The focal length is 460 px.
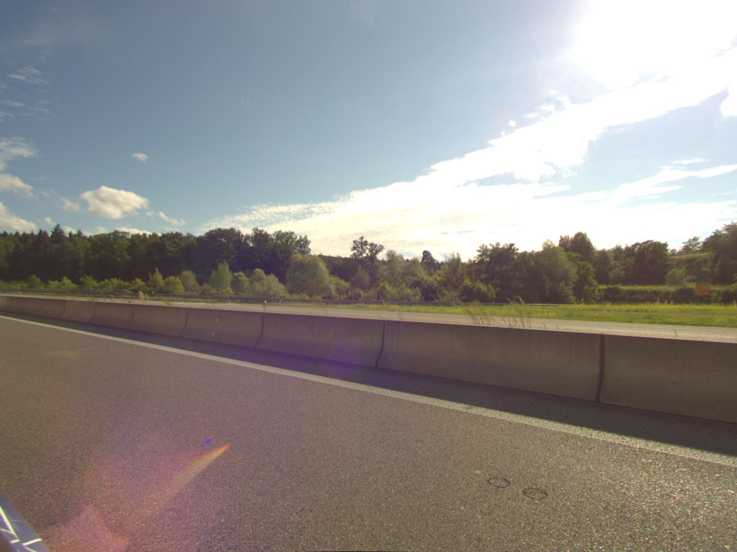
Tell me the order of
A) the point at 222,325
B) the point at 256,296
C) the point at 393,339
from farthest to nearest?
the point at 256,296, the point at 222,325, the point at 393,339

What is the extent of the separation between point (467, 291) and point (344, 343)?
4878 centimetres

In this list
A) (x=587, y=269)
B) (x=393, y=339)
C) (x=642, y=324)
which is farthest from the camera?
(x=587, y=269)

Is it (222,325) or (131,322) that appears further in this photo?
(131,322)

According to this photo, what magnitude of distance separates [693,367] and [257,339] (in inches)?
315

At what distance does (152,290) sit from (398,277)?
3730cm

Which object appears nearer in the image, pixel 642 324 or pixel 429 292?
pixel 642 324

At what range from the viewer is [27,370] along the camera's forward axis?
816cm

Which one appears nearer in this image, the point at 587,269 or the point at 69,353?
the point at 69,353

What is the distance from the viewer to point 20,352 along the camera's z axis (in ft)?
34.3

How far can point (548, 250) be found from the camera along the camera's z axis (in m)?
64.2

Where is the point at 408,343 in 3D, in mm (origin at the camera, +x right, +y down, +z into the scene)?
(663, 1080, 7612)

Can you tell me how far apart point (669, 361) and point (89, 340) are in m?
13.7

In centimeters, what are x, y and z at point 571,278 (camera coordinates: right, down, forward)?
(2760, 34, 6296)

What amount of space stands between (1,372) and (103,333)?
6831 mm

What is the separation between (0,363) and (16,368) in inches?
40.7

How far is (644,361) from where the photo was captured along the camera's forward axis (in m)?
5.45

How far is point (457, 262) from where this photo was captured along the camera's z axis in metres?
60.3

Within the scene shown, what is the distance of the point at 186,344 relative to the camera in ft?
38.0

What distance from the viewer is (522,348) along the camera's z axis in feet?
20.9

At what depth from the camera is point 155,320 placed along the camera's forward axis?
1374 centimetres

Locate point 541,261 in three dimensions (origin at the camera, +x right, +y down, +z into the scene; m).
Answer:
(23.06, -1.87, 61.80)

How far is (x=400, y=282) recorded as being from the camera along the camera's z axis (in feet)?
212
